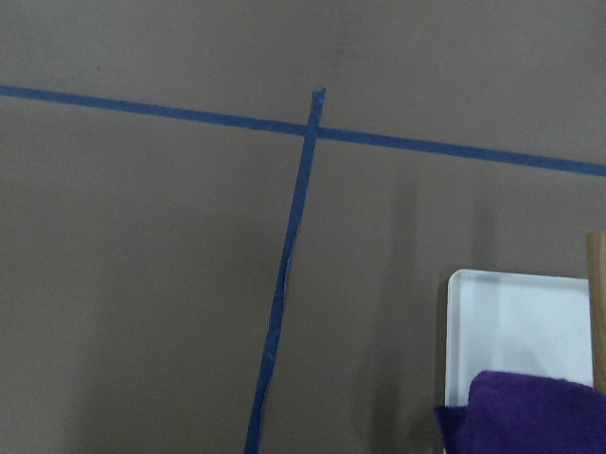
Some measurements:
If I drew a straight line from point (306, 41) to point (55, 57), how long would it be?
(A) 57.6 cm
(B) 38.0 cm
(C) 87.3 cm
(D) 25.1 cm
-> (D)
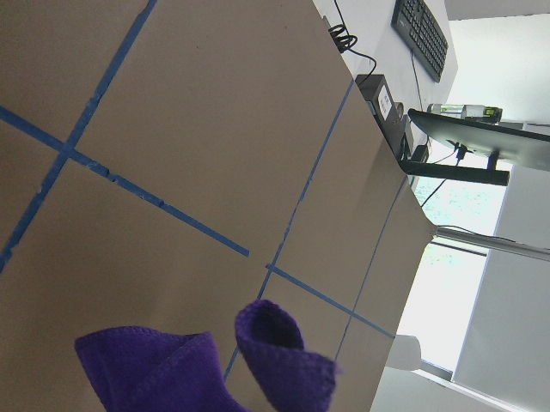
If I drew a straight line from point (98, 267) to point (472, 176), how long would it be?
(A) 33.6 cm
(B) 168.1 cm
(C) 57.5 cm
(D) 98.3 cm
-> (D)
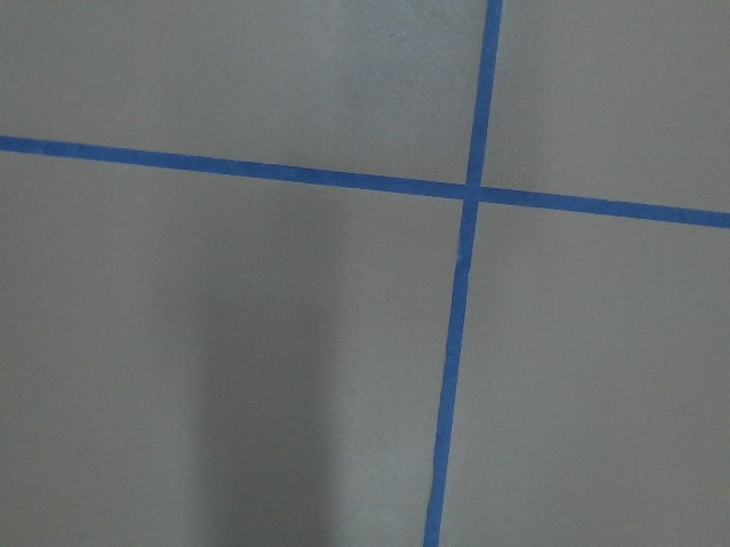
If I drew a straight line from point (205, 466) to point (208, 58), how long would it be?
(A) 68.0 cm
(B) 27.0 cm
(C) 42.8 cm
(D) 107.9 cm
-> (B)
